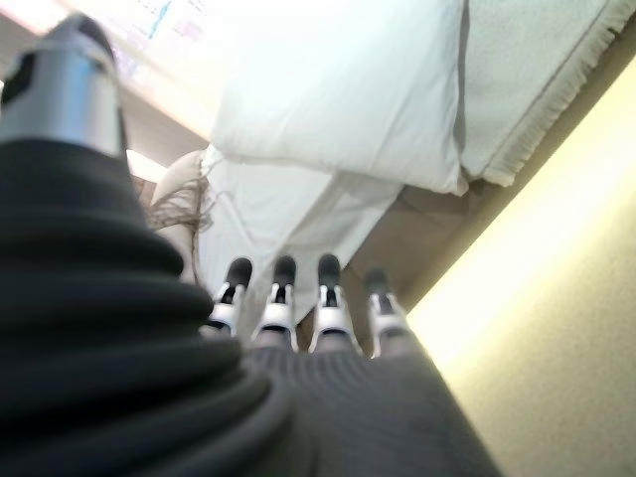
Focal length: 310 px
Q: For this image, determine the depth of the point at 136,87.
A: Its depth is about 265.8 centimetres.
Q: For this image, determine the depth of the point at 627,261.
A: Its depth is about 55.9 centimetres.
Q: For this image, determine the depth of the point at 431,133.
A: Its depth is about 55.9 centimetres.
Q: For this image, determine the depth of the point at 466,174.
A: Its depth is about 57.8 centimetres.
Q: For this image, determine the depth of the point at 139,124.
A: Its depth is about 268.9 centimetres.
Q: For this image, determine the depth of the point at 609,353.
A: Its depth is about 51.8 centimetres.
